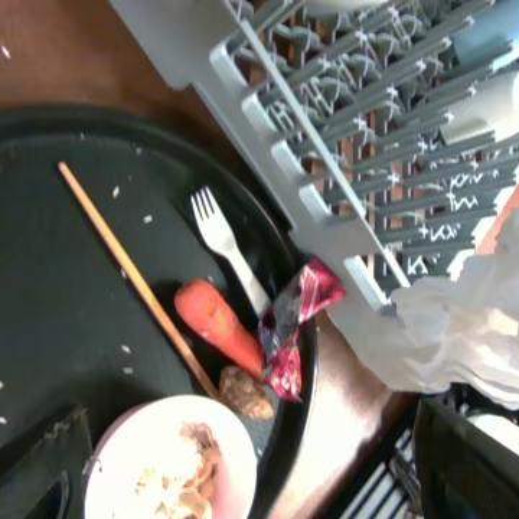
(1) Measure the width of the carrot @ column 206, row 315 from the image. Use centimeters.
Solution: 2.6 centimeters.
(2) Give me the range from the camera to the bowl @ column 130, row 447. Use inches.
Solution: 12.4 inches.
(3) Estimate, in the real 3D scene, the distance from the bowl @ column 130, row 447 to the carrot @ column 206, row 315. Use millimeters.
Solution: 104 millimeters.
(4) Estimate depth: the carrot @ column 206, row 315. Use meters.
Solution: 0.348 meters.
